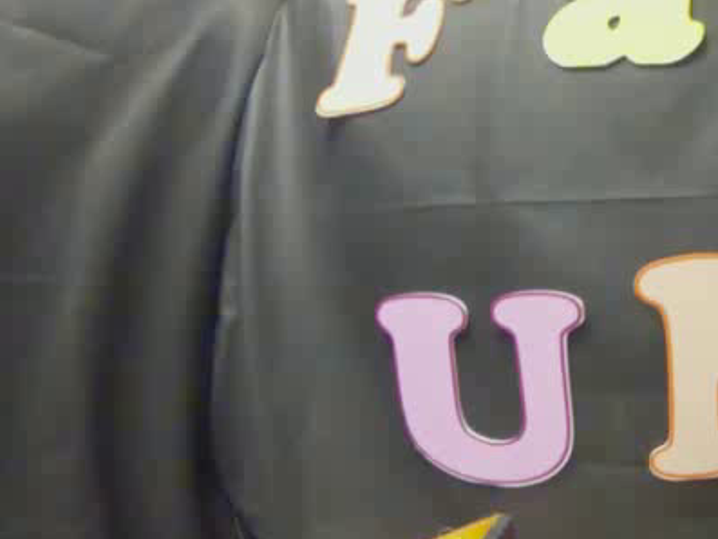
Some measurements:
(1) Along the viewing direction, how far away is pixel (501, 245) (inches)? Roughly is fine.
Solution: Maybe 30 in.
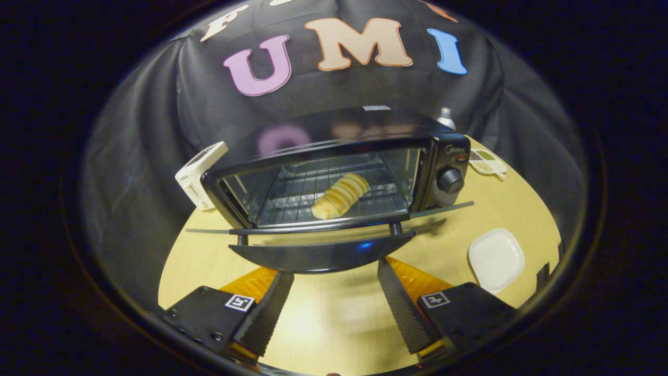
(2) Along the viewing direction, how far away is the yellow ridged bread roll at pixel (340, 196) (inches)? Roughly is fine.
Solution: Maybe 9 in.
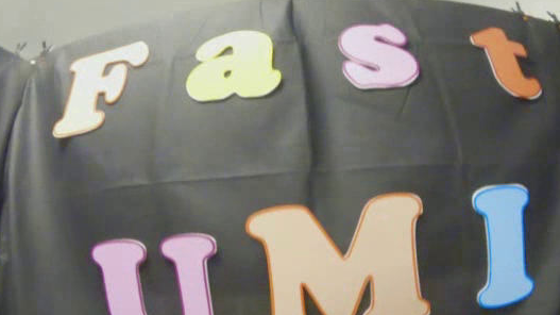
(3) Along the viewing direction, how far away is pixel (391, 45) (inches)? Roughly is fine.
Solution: Maybe 34 in.
